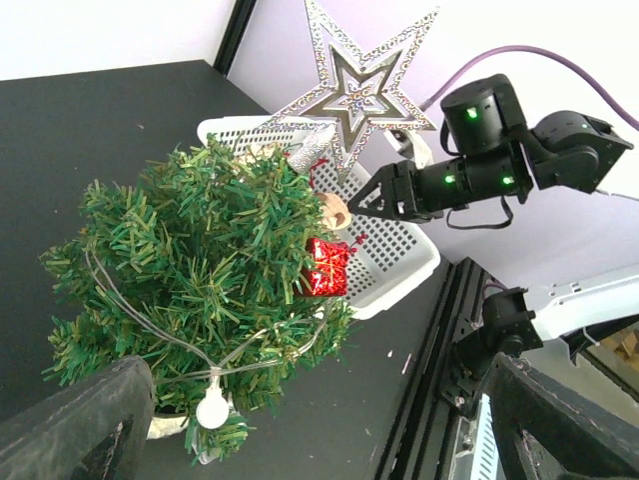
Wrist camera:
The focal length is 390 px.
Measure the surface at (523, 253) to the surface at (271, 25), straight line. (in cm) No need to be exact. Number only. 74
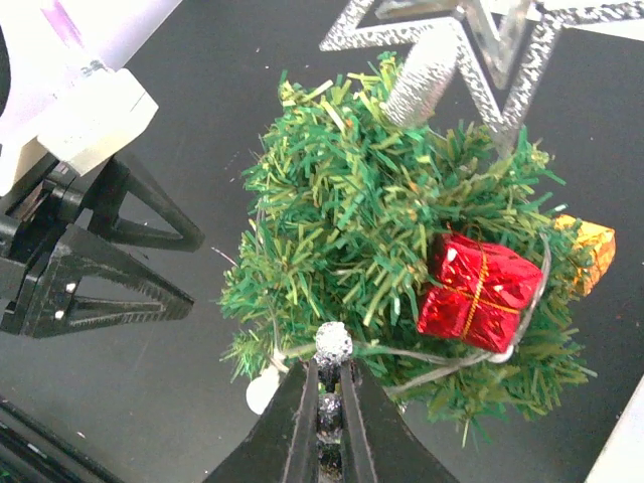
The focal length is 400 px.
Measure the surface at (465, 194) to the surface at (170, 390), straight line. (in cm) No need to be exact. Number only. 35
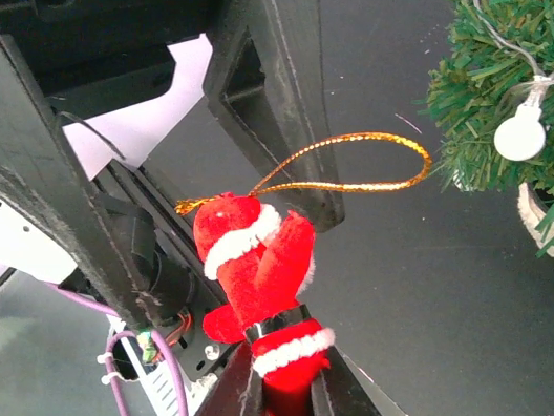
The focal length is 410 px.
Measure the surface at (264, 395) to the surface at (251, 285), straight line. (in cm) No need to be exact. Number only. 2
